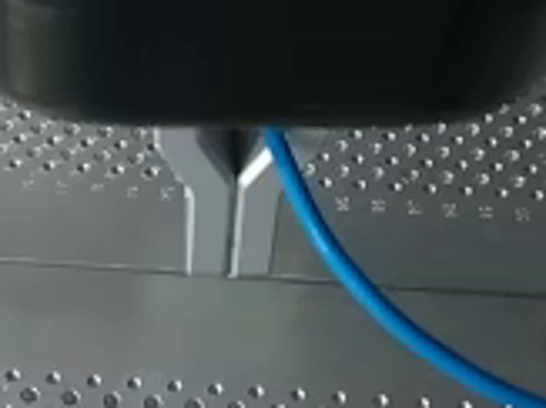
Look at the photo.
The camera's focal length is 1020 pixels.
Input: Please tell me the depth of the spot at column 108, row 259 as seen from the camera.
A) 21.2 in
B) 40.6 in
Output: A
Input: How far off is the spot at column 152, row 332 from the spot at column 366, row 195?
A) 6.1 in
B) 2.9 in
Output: A
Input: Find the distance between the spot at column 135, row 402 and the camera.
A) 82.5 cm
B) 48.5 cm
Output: B
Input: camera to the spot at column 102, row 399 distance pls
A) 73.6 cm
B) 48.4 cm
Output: B
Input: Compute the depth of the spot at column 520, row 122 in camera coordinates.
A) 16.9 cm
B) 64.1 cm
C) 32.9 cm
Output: B
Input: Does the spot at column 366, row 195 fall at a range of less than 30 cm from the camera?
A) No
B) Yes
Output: A
